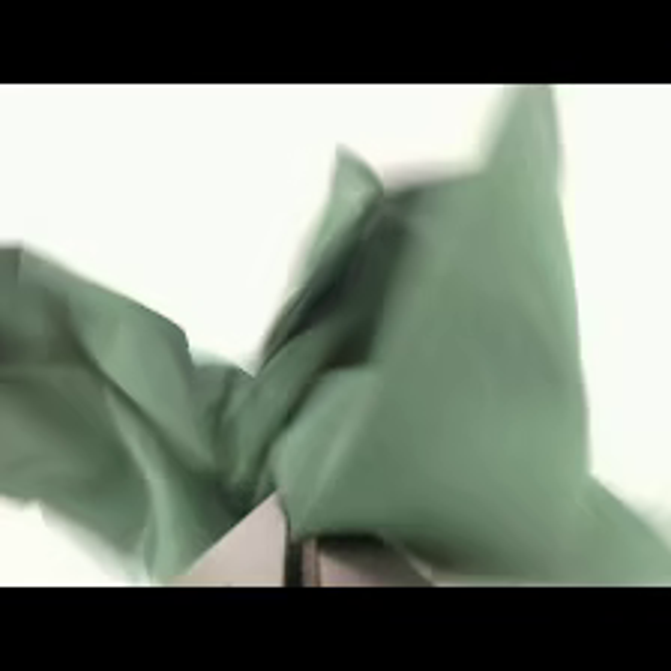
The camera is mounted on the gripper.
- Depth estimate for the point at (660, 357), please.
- approximately 296 millimeters
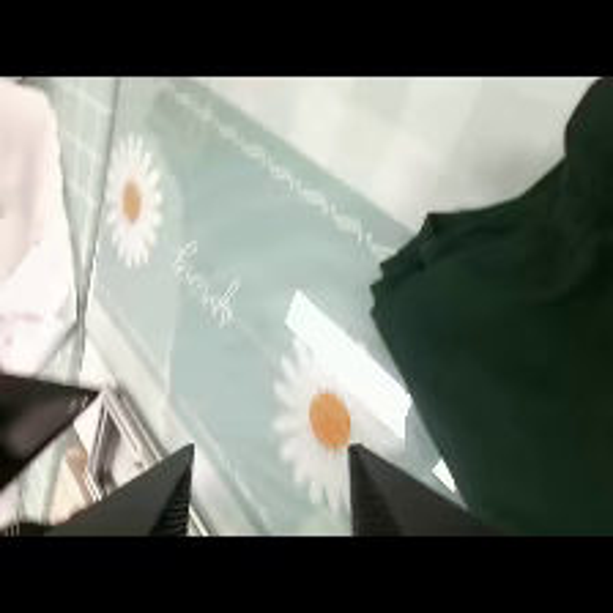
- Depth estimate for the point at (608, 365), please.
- approximately 243 millimeters
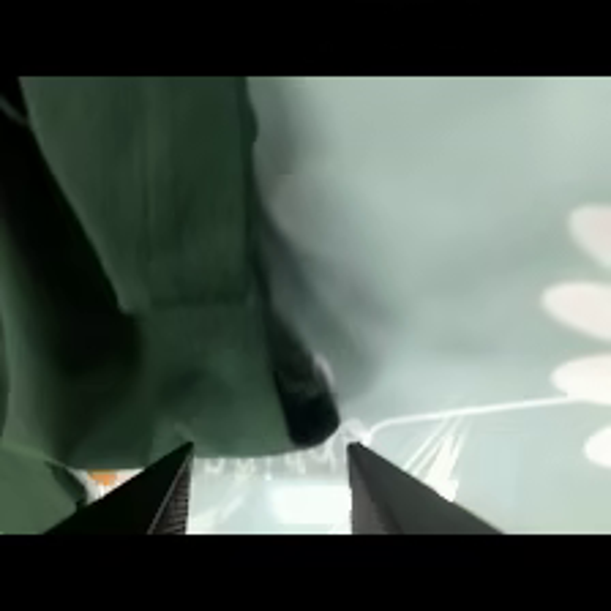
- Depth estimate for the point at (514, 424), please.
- approximately 186 millimeters
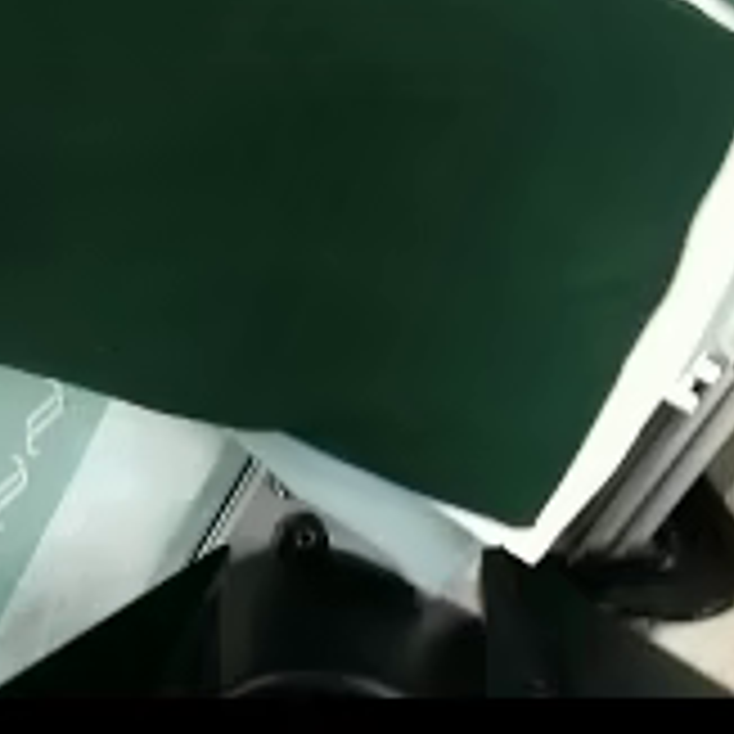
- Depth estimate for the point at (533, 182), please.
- approximately 322 millimeters
